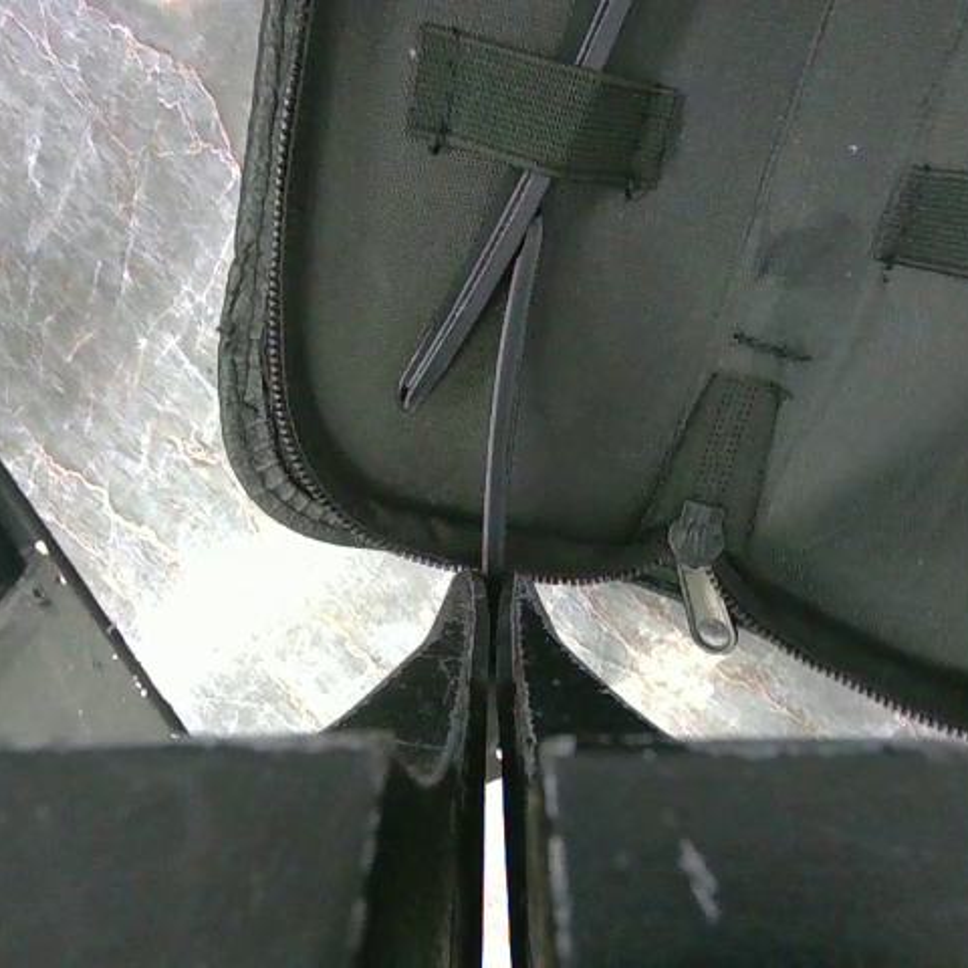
Input: I'd like to know the width of the black strap at x=533, y=111. Use inches. Leave out the unit.
Output: 0.7
Input: Check the length of the black strap at x=533, y=111. Use inches. Leave out the unit.
Output: 1.7
Input: How far off is the black strap at x=533, y=111 from whoever took this picture (inches)? Leave out the unit.
Output: 5.1
Input: Distance from the black pouch at x=751, y=303 to the black strap at x=533, y=111 (inches)? Leave out the unit.
Output: 2.0
Input: Camera distance of the black pouch (inches)? Leave out the unit.
Output: 5.5
